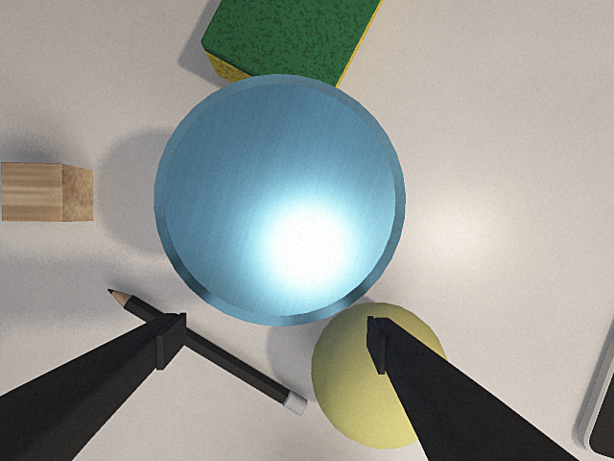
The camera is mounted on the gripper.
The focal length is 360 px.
claw alignment to the block at pixel x=46, y=192 (centimetres; count left and up as positive)	+11.7, +5.3
jaw tip to the pencil distance (centimetres)	8.5
hand lateral shift for the sponge at pixel x=287, y=37 (centimetres; use signs: + is left)	-0.2
EE vertical move in image to aim at the sponge at pixel x=287, y=37	up
the spot at pixel x=73, y=180 from fingertips, gripper axes (centimetres; use signs: + is left and up and forward)	+11.0, +6.0, +5.5
the ball horizontal side vs hand	right
lateral and vertical end effector move to the can (centimetres; use signs: + is left and up)	-0.5, +4.9
